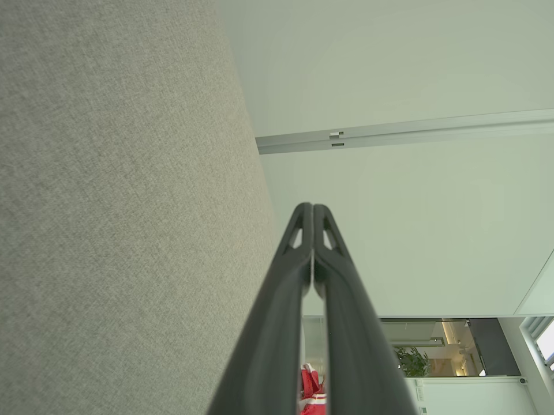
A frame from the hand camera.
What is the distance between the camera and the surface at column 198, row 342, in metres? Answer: ~0.249 metres
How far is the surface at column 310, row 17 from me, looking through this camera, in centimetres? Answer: ~55.5 centimetres
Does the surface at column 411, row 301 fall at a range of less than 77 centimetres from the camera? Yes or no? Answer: no
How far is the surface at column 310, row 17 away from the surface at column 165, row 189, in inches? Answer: ~21.0 inches
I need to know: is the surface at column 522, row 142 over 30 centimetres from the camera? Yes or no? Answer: yes
